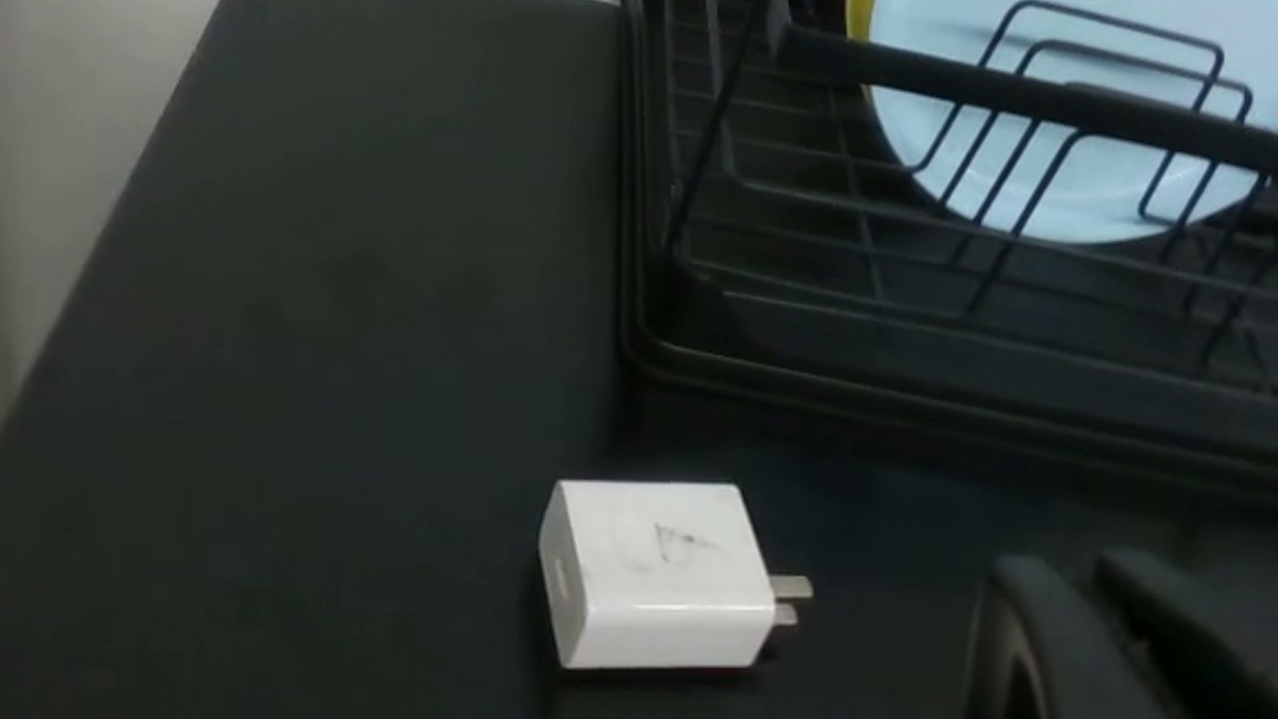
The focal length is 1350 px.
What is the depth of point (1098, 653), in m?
0.092
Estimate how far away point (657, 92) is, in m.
0.571
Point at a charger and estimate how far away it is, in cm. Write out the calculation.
Position in the image: (653, 579)
Edge pixels: (673, 483), (673, 668)
Size in pixels = 668 - 483 = 185 px
Physical size ≈ 5.1 cm
Distance from the camera = focal length × physical size / size in pixels = 1350 × 5.1 / 185 = 37.2 cm
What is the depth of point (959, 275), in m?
0.526
